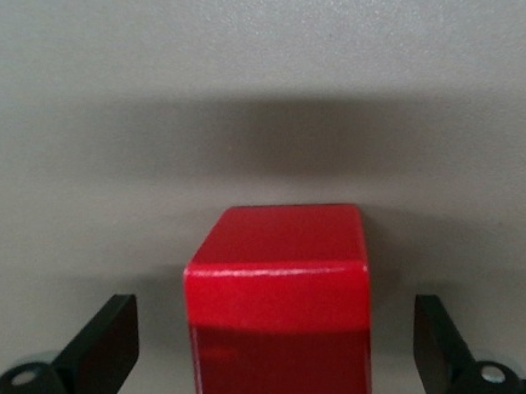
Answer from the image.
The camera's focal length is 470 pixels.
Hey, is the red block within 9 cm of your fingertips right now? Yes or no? yes
